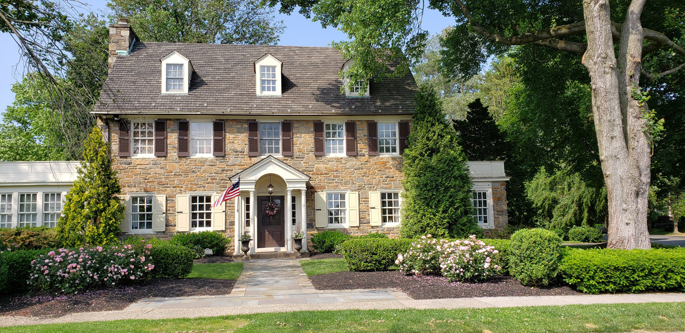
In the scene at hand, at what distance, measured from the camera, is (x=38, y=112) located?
87.1 ft

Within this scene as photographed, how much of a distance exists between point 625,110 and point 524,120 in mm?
9800

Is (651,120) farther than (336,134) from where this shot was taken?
No

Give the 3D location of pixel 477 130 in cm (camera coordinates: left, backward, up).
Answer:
(-637, -2123, 172)

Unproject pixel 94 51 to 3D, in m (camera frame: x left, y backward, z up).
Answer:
(3.92, -7.11, 1.82)

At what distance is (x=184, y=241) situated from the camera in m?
15.2

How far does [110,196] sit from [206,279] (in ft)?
21.6

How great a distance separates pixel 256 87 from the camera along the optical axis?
17.6 meters

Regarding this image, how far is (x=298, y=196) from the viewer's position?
56.1 feet

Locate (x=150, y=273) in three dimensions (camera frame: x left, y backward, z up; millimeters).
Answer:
(4410, -10359, -2454)

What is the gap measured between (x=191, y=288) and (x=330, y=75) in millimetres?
11723

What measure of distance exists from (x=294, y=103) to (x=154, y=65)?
5974mm

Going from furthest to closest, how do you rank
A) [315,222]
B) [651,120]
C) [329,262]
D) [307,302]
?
[315,222] → [329,262] → [651,120] → [307,302]

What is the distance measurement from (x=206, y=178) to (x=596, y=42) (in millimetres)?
12965

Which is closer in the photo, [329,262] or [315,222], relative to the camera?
[329,262]

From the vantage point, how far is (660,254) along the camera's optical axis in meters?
9.34

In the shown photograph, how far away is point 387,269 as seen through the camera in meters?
12.0

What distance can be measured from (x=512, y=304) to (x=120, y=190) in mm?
13161

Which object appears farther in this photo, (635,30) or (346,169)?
(346,169)

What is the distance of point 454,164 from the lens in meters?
15.5

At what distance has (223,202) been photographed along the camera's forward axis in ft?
53.7

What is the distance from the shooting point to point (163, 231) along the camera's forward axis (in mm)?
15945

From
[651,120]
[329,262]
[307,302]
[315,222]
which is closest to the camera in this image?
[307,302]
